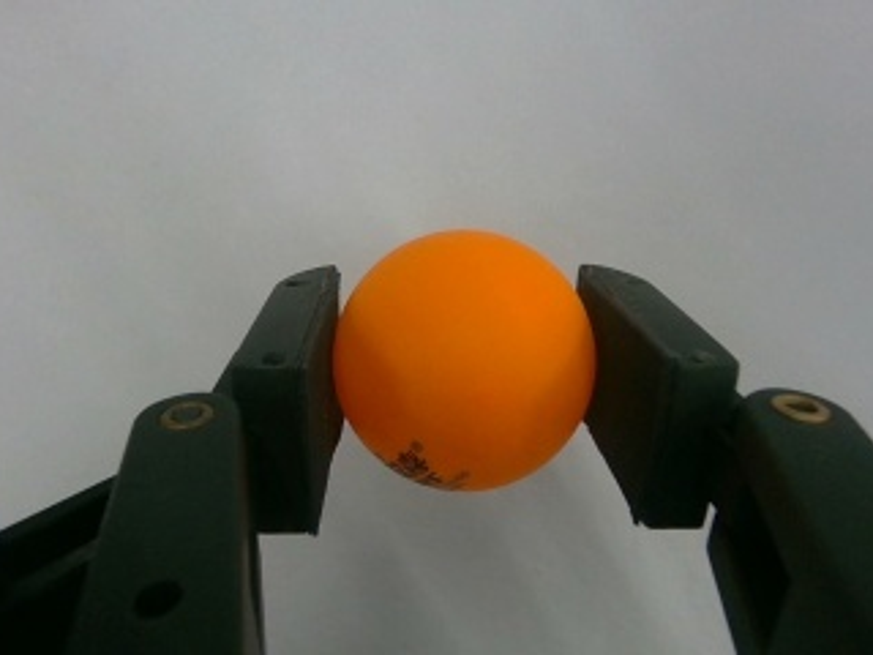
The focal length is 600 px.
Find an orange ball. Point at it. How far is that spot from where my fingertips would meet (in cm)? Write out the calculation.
Where the fingertips would meet: pixel (463, 361), depth ~ 11.2 cm
Orange ball: pixel (462, 347), depth ~ 8.6 cm
Forward = object depth - fingertip depth = 8.6 - 11.2 = -2.6 cm
Right of the fingertips ~ -0.2 cm
Down from the fingertips ~ -0.4 cm
Distance = sqrt(forward**2 + right**2 + down**2) = sqrt((-2.6)**2 + (-0.2)**2 + (-0.4)**2) = 2.6 cm
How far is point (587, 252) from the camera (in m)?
0.152
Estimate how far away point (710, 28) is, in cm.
15.4
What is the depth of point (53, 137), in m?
0.163
